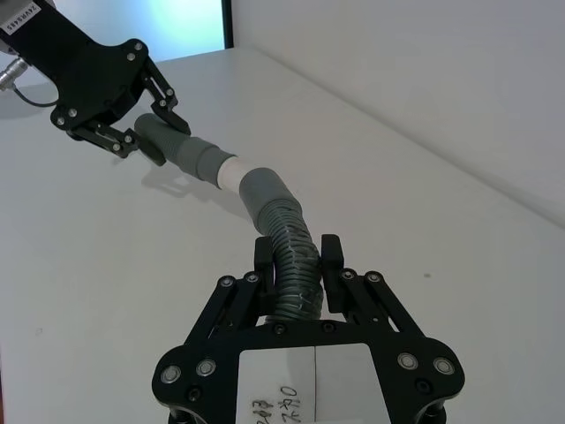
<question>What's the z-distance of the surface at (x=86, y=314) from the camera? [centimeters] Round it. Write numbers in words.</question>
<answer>twenty-eight centimetres</answer>
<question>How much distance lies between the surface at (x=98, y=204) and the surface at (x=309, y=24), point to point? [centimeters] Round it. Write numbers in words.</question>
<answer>thirty-eight centimetres</answer>
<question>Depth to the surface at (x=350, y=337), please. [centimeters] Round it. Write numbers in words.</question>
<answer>eleven centimetres</answer>
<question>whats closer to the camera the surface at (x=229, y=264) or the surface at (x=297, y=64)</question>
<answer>the surface at (x=229, y=264)</answer>
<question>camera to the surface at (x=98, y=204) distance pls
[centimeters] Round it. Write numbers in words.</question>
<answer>thirty-eight centimetres</answer>
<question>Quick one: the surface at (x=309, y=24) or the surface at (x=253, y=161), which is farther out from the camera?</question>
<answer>the surface at (x=309, y=24)</answer>
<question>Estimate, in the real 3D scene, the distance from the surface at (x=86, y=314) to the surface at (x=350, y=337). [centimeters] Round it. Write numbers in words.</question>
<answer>twenty-six centimetres</answer>
